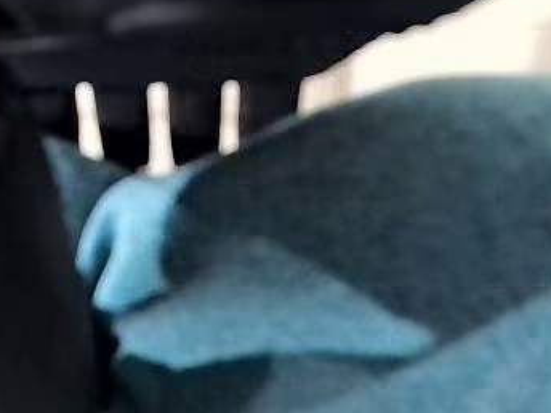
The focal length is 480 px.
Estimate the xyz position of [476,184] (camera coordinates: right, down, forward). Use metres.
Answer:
(0.039, -0.005, 0.107)

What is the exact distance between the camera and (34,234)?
7.5 centimetres

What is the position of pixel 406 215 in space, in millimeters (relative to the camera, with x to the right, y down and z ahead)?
(26, 2, 105)

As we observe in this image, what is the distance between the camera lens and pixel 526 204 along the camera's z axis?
0.106 metres

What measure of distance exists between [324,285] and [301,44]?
0.166ft

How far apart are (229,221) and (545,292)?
6.0cm

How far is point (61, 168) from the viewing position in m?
0.099

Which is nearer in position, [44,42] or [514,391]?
[44,42]

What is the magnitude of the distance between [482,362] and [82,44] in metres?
0.090

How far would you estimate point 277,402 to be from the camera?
0.101m

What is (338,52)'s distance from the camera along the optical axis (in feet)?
0.237

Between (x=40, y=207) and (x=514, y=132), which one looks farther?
(x=514, y=132)

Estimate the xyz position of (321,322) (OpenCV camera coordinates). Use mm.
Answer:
(8, 23, 101)

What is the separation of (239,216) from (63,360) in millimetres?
44

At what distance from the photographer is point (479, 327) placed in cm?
10.2

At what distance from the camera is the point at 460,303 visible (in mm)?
103

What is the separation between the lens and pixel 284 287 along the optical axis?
3.94 inches

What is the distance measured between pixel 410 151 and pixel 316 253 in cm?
2.8

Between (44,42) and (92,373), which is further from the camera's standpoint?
(92,373)

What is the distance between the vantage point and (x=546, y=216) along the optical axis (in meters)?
0.105

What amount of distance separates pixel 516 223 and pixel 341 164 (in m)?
0.035
